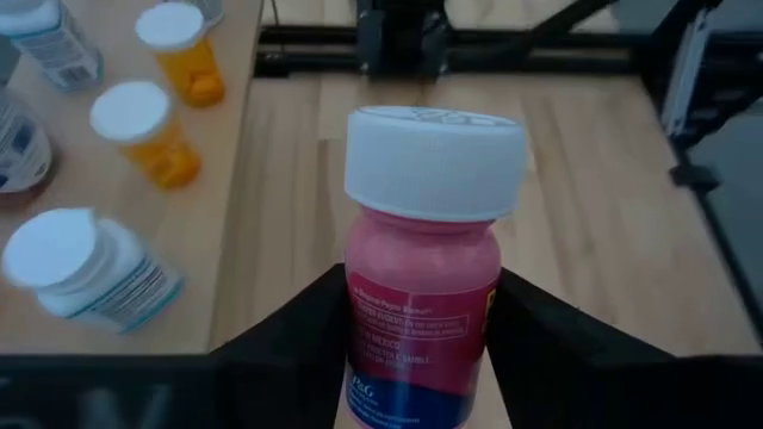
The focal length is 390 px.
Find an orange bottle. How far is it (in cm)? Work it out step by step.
Location: (171, 28)
Edge pixels: (158, 62), (210, 46)
Size in pixels = √((210 - 158)² + (62 - 46)²) = 54 px
True size ≈ 3.8 cm
Depth = focal length × true size / size in pixels = 390 × 3.8 / 54 = 27.4 cm
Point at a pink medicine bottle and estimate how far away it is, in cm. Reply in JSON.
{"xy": [435, 159], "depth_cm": 7.3}
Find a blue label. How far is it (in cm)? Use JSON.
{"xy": [390, 404], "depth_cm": 9.0}
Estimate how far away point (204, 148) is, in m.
0.301
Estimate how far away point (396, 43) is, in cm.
50.9
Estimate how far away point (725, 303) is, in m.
0.431
